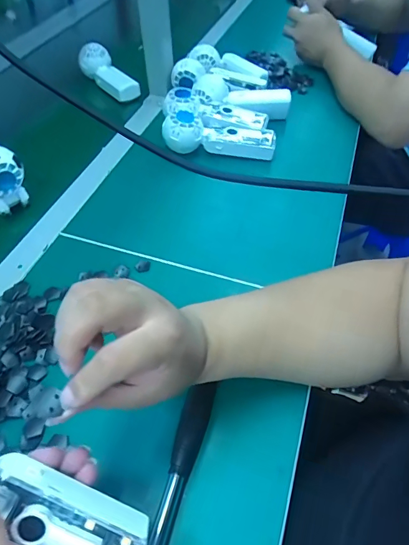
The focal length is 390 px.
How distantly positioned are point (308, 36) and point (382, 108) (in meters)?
0.27

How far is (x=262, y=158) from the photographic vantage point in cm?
59.4

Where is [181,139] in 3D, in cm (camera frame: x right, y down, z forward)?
(-3.5, -19.9, 58.1)

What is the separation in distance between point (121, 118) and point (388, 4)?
0.67 metres

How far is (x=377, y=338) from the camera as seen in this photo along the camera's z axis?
13.85 inches

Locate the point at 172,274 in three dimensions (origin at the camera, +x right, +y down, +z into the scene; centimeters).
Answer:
(-3.9, 0.3, 47.2)

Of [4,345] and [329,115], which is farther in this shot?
[329,115]

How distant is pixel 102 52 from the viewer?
2.481 ft

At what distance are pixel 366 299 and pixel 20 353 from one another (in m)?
0.35

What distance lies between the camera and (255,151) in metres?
0.58

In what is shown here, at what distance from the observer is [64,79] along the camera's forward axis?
0.83 meters

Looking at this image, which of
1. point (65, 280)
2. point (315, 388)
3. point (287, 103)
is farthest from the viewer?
point (287, 103)

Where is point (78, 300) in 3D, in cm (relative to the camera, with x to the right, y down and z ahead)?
(-7.3, 1.6, 22.5)

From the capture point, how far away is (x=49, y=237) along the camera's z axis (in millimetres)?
503

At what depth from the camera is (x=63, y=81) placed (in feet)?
2.73

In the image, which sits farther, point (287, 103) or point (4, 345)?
point (287, 103)

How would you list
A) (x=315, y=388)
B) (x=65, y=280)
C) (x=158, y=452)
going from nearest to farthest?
(x=158, y=452) < (x=315, y=388) < (x=65, y=280)

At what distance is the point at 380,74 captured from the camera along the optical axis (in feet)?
1.98

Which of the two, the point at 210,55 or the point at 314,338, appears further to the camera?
the point at 210,55

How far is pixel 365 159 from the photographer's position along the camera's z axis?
2.446 feet

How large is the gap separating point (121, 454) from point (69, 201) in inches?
12.60

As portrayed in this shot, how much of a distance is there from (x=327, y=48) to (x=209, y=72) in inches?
9.67

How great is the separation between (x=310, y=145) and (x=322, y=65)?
0.601 feet
